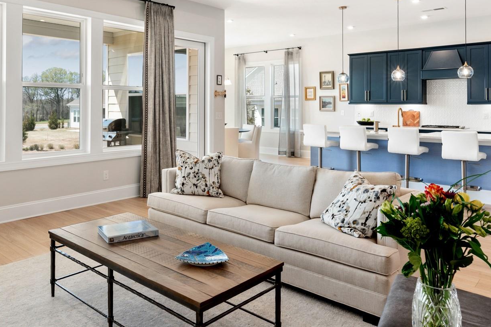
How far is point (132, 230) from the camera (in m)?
2.62
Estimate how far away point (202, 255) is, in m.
2.23
